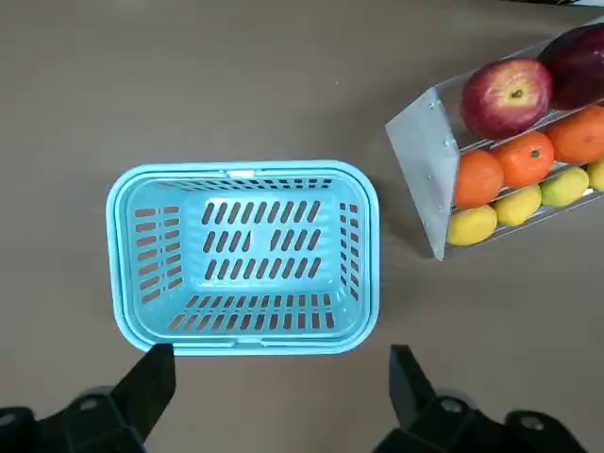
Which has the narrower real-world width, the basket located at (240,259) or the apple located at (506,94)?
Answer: the apple
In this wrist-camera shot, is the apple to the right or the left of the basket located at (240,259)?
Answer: right
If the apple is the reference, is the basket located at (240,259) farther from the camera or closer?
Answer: farther
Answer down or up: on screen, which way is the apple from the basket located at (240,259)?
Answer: up
